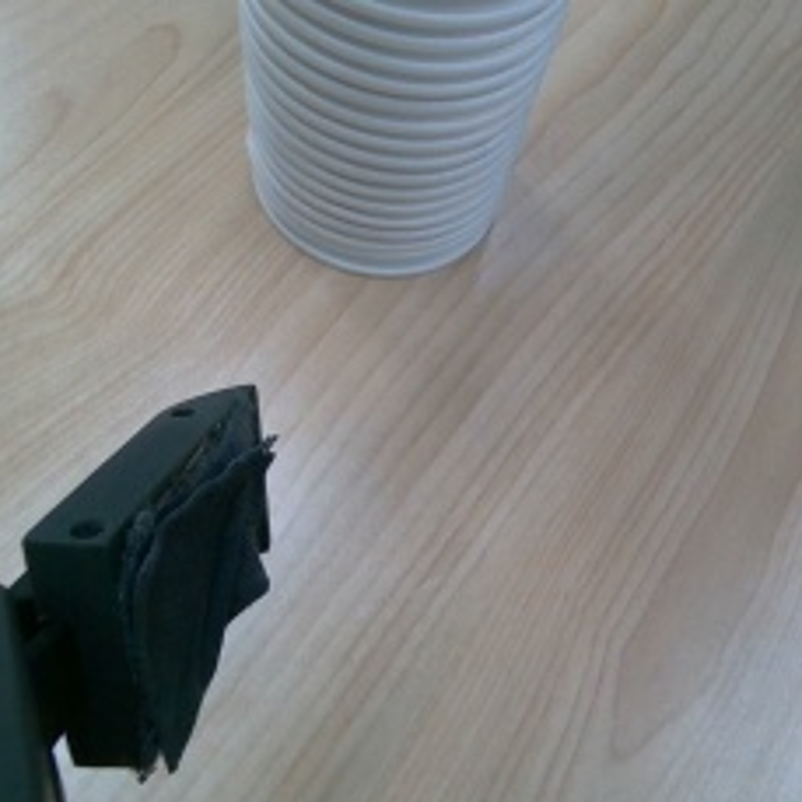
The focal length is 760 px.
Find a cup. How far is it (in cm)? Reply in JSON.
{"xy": [390, 82], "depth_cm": 15.3}
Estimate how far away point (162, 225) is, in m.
0.204
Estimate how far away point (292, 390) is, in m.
0.192
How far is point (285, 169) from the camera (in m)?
0.188
